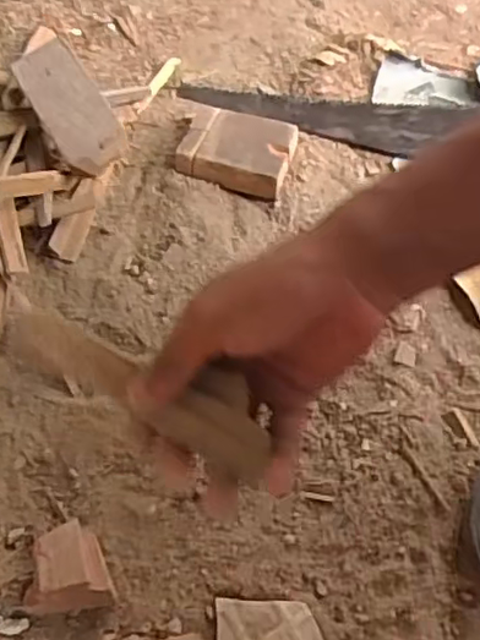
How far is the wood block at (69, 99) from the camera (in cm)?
62.8
